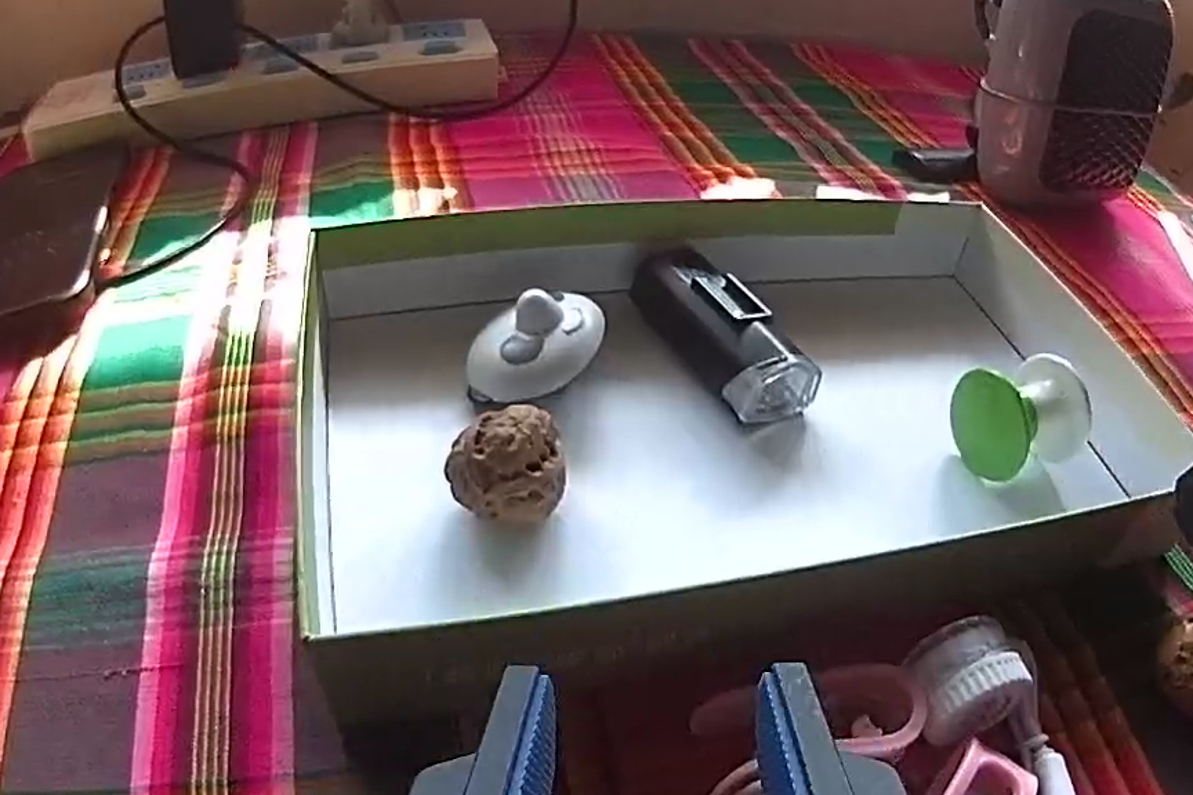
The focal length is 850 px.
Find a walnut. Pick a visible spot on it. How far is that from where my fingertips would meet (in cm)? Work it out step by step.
Where the fingertips would meet: at (650, 695), depth: about 13.1 cm
Walnut: at (501, 467), depth: about 19.1 cm
Ahead = object depth - fingertip depth = 19.1 - 13.1 = 6.0 cm
Right of the fingertips: about -3.4 cm
Down from the fingertips: about -3.6 cm
Total distance = sqrt(ahead^2 + right^2 + down^2) = sqrt(6.0^2 + (-3.4)^2 + (-3.6)^2) = 7.8 cm
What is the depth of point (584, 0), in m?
0.489
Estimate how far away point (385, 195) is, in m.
0.315
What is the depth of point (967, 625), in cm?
17.3
